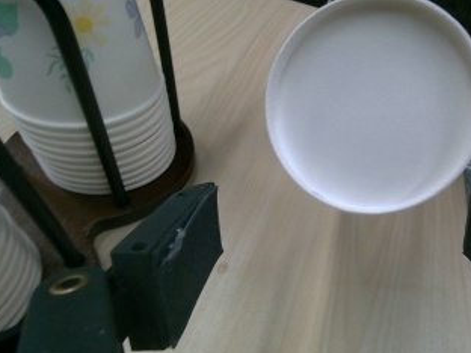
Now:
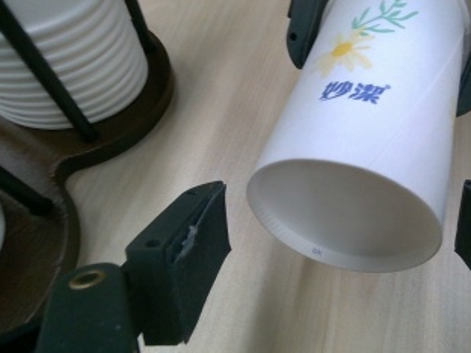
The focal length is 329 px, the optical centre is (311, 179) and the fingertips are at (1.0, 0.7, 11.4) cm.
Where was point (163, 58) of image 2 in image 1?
[189, 141]
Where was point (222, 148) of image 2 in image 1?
[231, 219]
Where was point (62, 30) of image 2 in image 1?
[125, 122]
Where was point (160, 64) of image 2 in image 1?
[186, 146]
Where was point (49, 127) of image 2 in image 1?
[90, 192]
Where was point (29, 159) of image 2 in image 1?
[69, 218]
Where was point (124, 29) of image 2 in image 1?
[166, 120]
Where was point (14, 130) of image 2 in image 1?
[60, 193]
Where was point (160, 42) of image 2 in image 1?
[187, 129]
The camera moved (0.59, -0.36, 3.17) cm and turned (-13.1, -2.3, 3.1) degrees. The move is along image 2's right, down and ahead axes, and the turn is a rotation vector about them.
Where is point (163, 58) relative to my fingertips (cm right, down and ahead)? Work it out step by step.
In image 1: (189, 141)
Lens distortion: small
Corrected for the turn = (189, 141) rotated by (13.1, 2.3, -3.1) degrees = (194, 69)
Shift in x = 194 - 163 = 31 px
Pixels from centre = 194 - 311 = -117 px
Depth = (focal length * move right - pixels from centre * move ahead) / shift = (329 * 0.59 - (-117) * 3.17) / 31 = (194.11 - (-370.89)) / 31 = 565 / 31 = 18.2 cm
Right of the camera = (x - centre x) * depth / focal length = (163 - 311) * 18.2 / 329 = -8.2 cm
Down from the camera = (y - centre y) * depth / focal length = (58 - 179) * 18.2 / 329 = -6.7 cm
Offset = (right, down, depth) - fingertips = (-8.2, -6.7, 18.2) - (1.0, 0.7, 11.4) = (-9.2, -7.4, 6.8) cm
Is that point where the fingertips would close? no
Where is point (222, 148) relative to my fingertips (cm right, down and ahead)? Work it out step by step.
In image 1: (231, 219)
Lens distortion: small
Corrected for the turn = (231, 219) rotated by (13.1, 2.3, -3.1) degrees = (245, 147)
Shift in x = 245 - 222 = 23 px
Pixels from centre = 245 - 311 = -66 px
Depth = (focal length * move right - pixels from centre * move ahead) / shift = (329 * 0.59 - (-66) * 3.17) / 23 = (194.11 - (-209.22)) / 23 = 403.33 / 23 = 17.5 cm
Right of the camera = (x - centre x) * depth / focal length = (222 - 311) * 17.5 / 329 = -4.7 cm
Down from the camera = (y - centre y) * depth / focal length = (148 - 179) * 17.5 / 329 = -1.6 cm
Offset = (right, down, depth) - fingertips = (-4.7, -1.6, 17.5) - (1.0, 0.7, 11.4) = (-5.7, -2.3, 6.1) cm
Is that point where the fingertips would close? no
